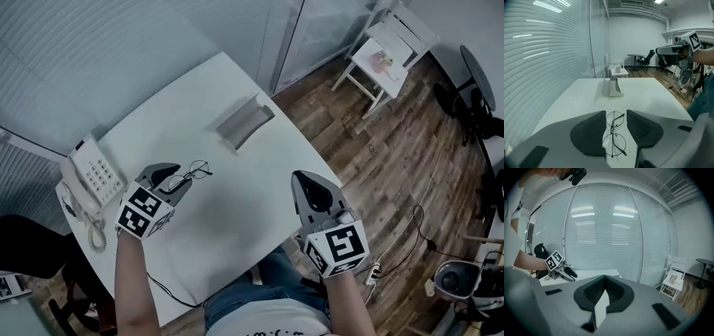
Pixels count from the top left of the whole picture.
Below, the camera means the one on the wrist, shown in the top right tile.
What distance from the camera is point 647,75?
1988mm

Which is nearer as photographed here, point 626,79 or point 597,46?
point 626,79

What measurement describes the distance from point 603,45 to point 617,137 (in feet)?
5.568

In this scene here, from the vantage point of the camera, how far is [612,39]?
2355mm

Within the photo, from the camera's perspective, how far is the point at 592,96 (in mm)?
278

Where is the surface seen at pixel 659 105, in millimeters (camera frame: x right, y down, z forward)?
(201, 90, 193)

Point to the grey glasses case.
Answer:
(610, 88)

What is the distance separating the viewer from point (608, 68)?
5.273 feet

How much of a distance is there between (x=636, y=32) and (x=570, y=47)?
3.040m

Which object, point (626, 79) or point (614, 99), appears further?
point (626, 79)

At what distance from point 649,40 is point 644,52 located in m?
0.657

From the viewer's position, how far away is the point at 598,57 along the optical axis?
3.342 ft

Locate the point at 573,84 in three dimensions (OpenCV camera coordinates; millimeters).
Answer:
(-248, 1, 399)

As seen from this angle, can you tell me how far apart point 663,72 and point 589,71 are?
3.065 metres

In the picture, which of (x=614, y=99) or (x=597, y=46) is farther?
(x=597, y=46)

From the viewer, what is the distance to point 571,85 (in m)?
0.383

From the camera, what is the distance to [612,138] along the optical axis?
0.428ft

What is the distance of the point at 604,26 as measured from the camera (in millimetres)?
1291
